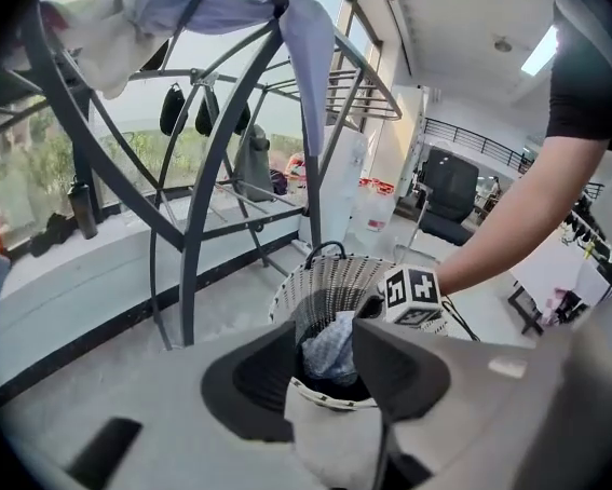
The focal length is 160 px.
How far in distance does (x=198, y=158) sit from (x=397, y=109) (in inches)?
39.77

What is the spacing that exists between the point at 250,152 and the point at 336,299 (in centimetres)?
80.0

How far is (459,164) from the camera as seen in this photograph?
3.035 ft

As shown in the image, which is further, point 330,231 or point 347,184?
point 330,231

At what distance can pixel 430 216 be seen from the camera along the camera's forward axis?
3.408ft

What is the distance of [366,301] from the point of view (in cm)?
32.9

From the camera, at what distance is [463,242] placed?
762mm

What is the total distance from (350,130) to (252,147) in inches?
21.51

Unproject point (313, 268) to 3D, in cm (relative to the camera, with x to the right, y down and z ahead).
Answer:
(2.1, 6.5, 45.4)

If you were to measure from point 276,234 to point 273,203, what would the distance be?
229 millimetres

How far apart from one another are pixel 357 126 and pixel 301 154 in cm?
135.1

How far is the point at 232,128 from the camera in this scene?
0.159 m

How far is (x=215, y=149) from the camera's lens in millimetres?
158

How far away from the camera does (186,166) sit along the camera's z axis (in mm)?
745

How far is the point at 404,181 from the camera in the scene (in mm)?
2222

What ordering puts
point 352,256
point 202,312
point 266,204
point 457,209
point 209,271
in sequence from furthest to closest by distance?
point 457,209 → point 266,204 → point 209,271 → point 202,312 → point 352,256

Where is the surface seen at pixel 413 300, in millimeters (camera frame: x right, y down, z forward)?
(144, 76, 187)

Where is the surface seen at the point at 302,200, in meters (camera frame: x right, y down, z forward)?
(-0.025, -0.319, 1.135)

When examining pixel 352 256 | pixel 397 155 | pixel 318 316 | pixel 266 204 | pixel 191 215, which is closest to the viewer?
pixel 191 215

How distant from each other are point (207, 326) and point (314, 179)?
70.7 centimetres

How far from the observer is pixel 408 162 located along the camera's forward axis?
1.922m

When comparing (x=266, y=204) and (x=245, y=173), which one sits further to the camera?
(x=266, y=204)

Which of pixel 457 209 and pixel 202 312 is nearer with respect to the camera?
pixel 202 312
